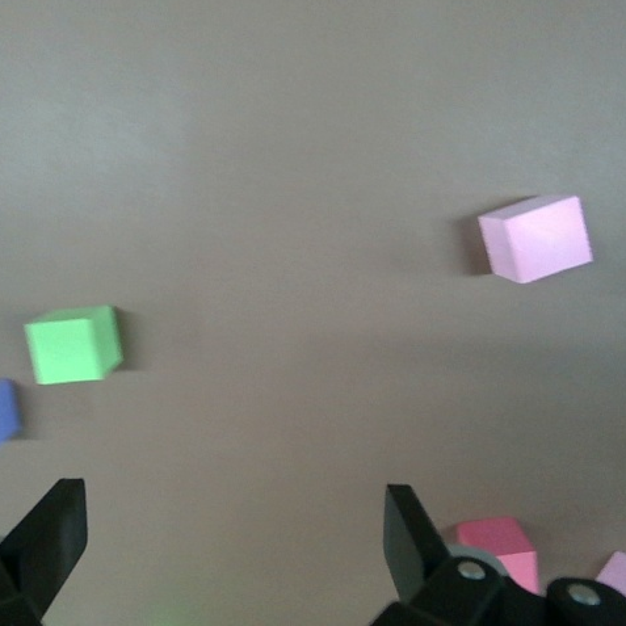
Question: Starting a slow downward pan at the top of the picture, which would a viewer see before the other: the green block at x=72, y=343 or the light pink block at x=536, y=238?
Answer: the light pink block

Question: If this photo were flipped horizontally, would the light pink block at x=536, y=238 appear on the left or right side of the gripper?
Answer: left

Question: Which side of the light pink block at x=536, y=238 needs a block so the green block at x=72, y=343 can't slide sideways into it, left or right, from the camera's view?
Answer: left

